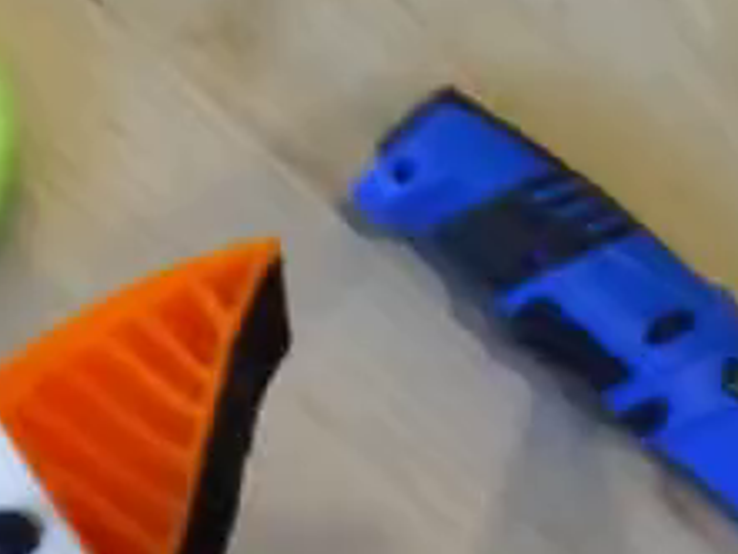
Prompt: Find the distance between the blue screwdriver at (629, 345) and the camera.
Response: I'd estimate 32.0cm.

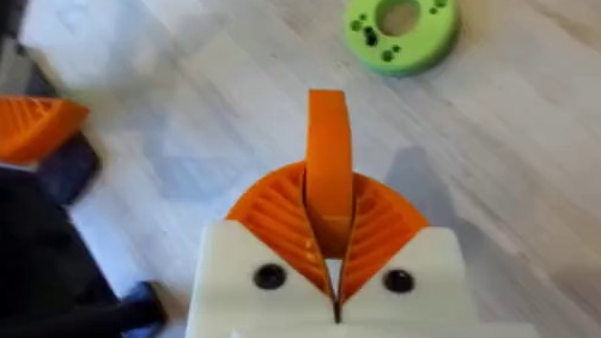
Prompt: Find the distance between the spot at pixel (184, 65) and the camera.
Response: I'd estimate 44.8cm.

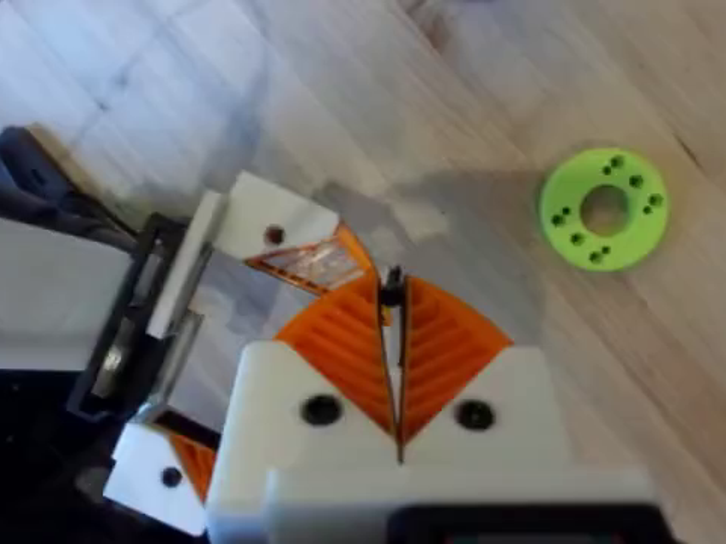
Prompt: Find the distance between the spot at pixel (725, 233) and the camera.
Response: I'd estimate 39.7cm.

